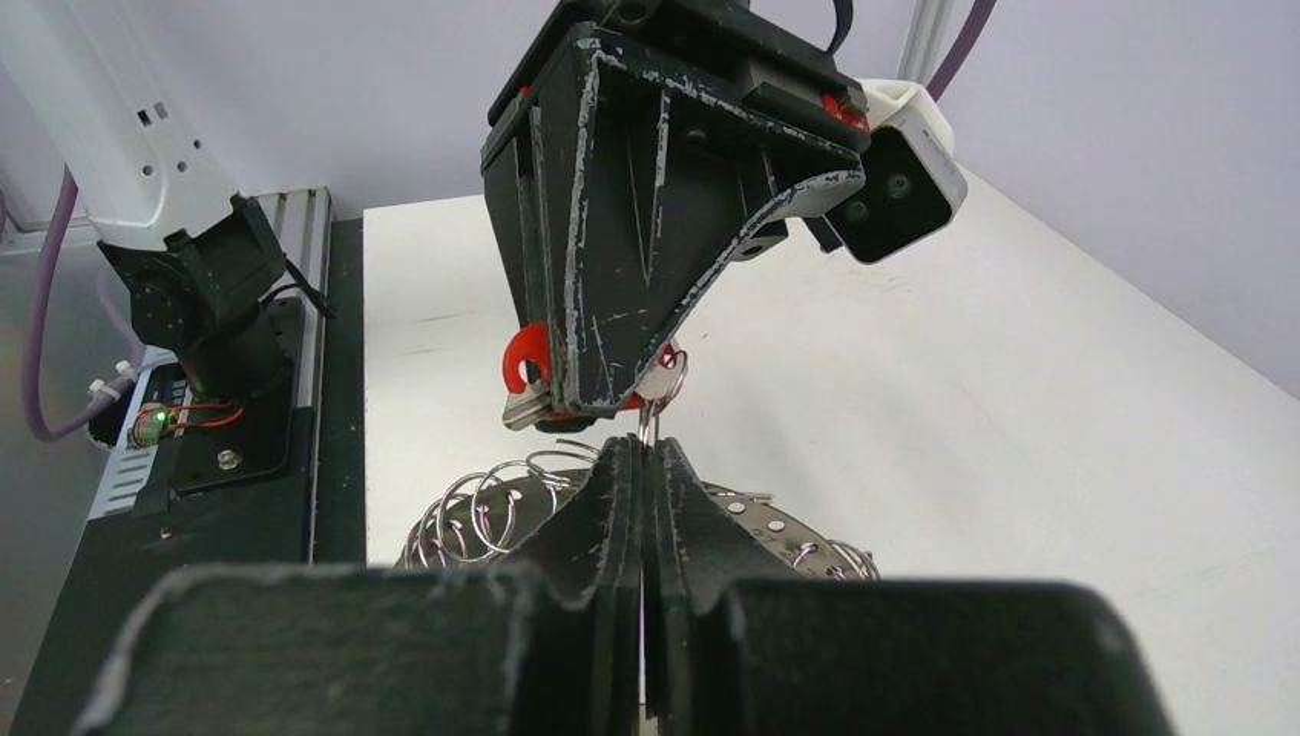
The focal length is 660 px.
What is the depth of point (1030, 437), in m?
0.48
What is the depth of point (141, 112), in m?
0.37
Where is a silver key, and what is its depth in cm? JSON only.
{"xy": [526, 413], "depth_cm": 14.3}
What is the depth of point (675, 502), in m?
0.10
